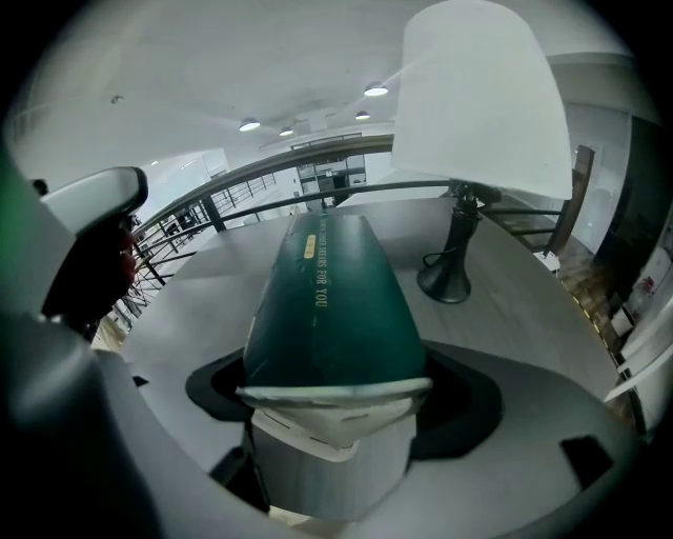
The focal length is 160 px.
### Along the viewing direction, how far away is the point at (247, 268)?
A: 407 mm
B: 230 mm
A

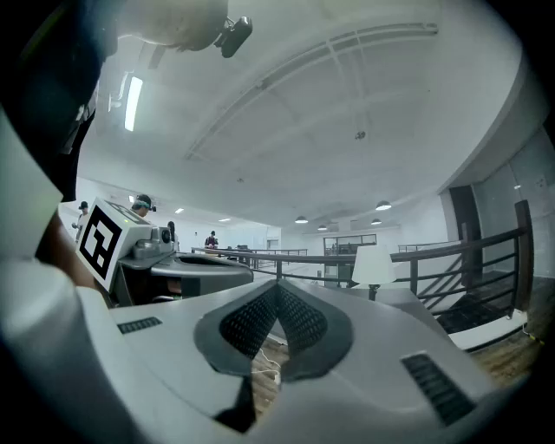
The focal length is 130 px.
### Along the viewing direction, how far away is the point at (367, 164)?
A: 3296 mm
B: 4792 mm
A

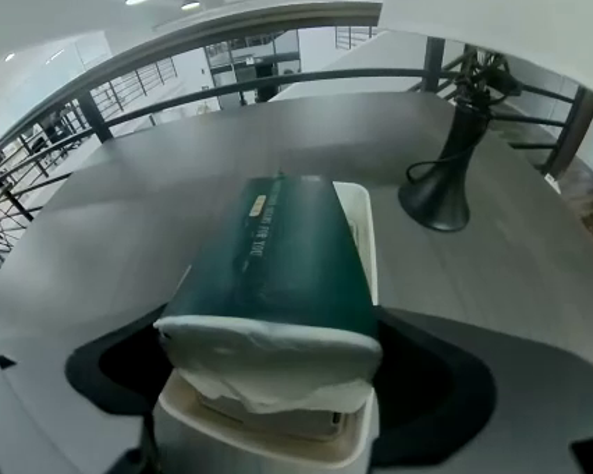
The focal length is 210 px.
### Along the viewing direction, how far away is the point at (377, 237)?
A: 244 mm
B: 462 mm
A

